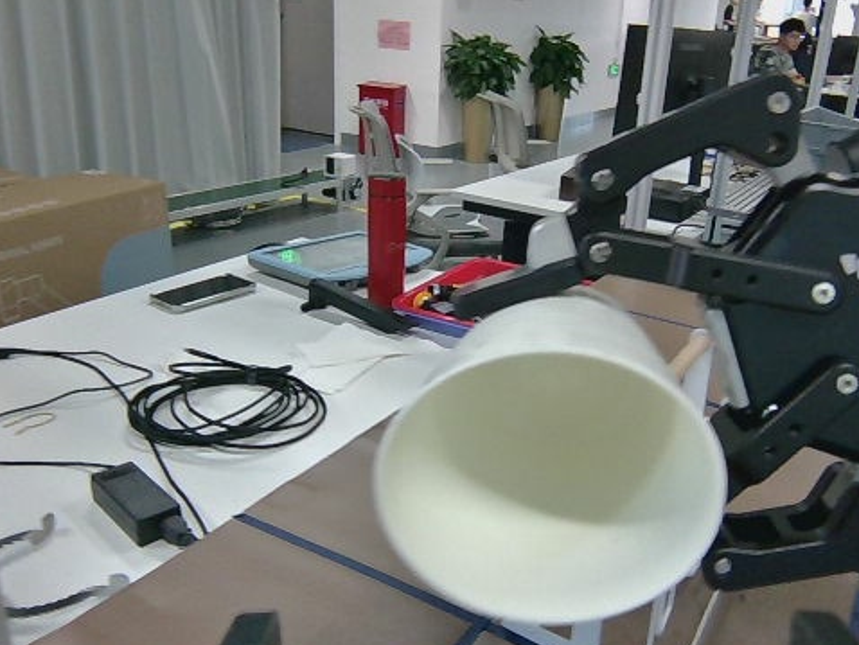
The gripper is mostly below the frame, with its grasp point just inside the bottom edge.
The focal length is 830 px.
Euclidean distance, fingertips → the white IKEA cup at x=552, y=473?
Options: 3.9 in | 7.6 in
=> 3.9 in
